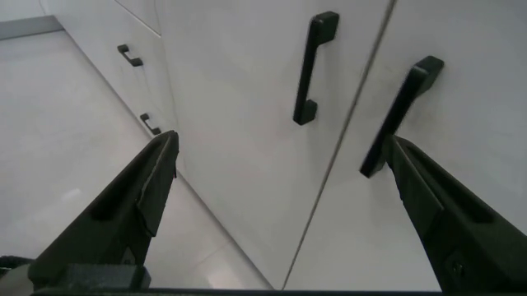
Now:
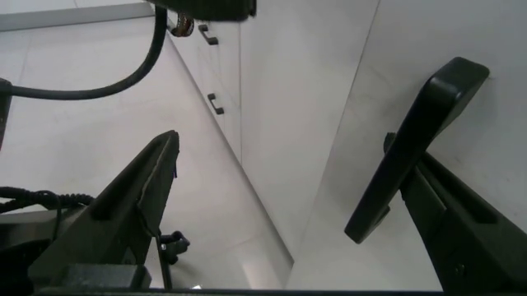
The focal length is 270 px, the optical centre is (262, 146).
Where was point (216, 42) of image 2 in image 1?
[140, 63]
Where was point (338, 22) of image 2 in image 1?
[258, 50]
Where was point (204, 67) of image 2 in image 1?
[131, 86]
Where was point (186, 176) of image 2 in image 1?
hidden
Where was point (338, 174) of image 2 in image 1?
[282, 185]
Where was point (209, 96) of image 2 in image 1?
[142, 117]
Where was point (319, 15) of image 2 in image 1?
[240, 42]
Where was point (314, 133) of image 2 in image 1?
[254, 150]
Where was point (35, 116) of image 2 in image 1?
out of view
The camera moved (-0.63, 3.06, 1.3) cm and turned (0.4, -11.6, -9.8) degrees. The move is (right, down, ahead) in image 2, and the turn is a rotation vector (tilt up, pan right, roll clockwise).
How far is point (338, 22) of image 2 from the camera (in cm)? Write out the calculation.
Same point in image 1: (258, 50)
Lens distortion: small
Corrected for the turn = (258, 50) rotated by (-0.4, 11.6, 9.8) degrees = (330, 55)
Disparity in y = 55 - 22 = 33 px
Pixels from centre = 55 - 146 = -91 px
Depth = (focal length * move down - pixels from centre * move ahead) / disparity = (270 * 3.06 - (-91) * 1.3) / 33 = (826.2 - (-118.3)) / 33 = 944.5 / 33 = 28.6 cm
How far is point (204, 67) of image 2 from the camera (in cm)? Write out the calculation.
Same point in image 1: (131, 86)
Lens distortion: small
Corrected for the turn = (131, 86) rotated by (-0.4, 11.6, 9.8) degrees = (204, 77)
Disparity in y = 77 - 67 = 10 px
Pixels from centre = 77 - 146 = -69 px
Depth = (focal length * move down - pixels from centre * move ahead) / disparity = (270 * 3.06 - (-69) * 1.3) / 10 = (826.2 - (-89.7)) / 10 = 915.9 / 10 = 91.6 cm
